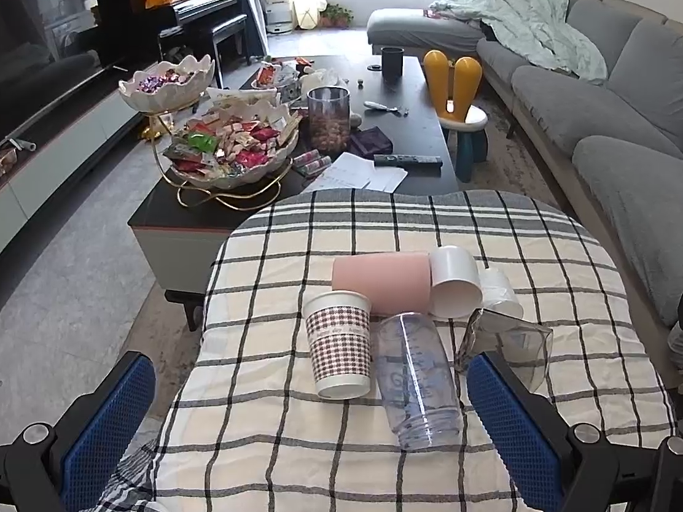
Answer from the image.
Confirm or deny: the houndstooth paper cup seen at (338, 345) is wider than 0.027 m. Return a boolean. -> true
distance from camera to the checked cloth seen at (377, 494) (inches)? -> 11.2 in
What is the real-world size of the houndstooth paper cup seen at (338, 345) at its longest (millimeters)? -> 108 mm
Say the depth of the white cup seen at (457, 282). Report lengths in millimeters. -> 382 mm
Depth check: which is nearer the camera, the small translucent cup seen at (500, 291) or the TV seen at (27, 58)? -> the small translucent cup
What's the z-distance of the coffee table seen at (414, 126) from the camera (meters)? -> 0.990 m
